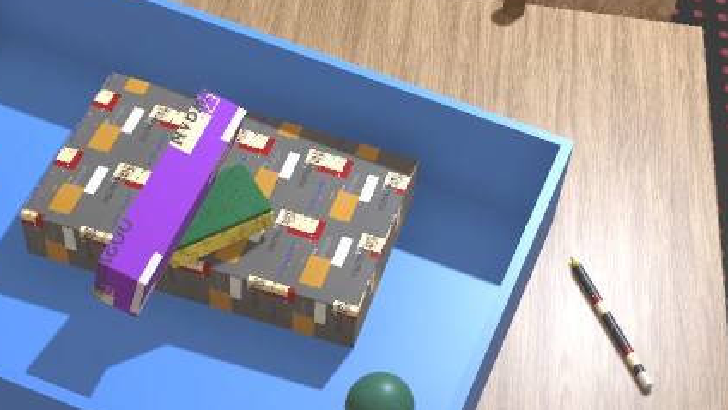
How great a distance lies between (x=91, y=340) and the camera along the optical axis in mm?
1131

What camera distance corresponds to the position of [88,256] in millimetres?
1156

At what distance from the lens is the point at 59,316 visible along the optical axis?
3.752 ft

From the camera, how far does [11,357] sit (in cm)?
111.7

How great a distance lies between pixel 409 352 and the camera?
1138mm

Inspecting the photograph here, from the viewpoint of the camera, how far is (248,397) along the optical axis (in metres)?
1.104
